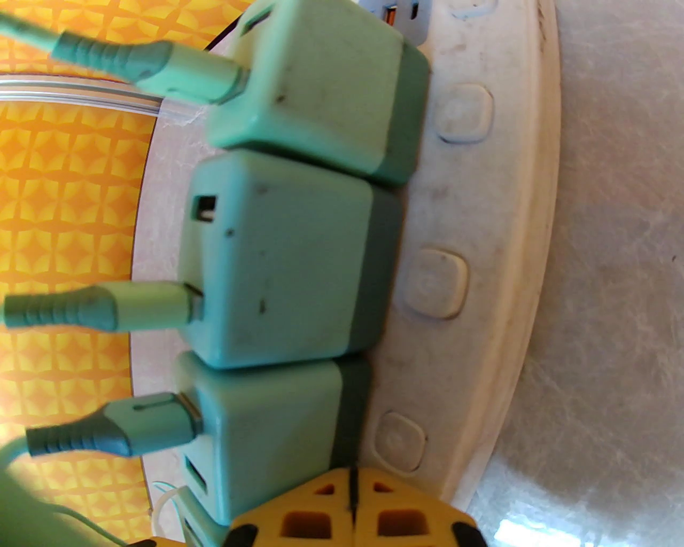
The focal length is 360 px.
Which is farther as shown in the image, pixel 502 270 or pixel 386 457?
pixel 386 457

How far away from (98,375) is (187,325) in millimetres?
544

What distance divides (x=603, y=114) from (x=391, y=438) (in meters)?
0.107

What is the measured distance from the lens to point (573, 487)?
74 millimetres

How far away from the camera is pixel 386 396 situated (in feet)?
0.279

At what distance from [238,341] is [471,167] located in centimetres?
5.7

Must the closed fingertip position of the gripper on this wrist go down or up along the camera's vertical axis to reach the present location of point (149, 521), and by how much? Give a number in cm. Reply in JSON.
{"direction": "down", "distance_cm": 40.6}

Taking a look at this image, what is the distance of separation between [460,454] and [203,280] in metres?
0.065

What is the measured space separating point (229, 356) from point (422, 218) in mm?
50

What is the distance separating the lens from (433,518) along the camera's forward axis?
63 mm

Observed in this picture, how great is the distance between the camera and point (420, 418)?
0.079m

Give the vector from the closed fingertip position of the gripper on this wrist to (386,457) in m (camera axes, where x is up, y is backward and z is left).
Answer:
(0.007, 0.005, -0.008)

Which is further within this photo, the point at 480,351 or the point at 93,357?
the point at 93,357

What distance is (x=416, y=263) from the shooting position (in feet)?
0.258

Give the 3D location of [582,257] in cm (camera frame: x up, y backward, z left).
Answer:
(1.0, -7.9, -6.3)

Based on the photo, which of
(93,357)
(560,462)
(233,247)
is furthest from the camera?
(93,357)

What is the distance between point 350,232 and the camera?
0.072 meters

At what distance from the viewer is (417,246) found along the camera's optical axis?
0.079 meters

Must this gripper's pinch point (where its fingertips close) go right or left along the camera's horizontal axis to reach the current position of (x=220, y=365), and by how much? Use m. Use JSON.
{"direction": "left", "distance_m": 0.025}

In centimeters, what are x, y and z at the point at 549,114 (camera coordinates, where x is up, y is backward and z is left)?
(4.1, -6.4, -4.7)

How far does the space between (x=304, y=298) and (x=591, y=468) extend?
90 mm

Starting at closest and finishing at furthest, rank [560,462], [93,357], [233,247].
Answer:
[233,247] < [560,462] < [93,357]

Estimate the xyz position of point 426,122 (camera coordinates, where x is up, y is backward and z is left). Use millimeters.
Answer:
(40, -76, -19)

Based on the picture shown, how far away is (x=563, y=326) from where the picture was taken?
83 millimetres

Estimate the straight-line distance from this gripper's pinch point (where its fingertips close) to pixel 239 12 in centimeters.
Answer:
38.3

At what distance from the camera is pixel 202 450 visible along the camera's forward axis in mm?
65
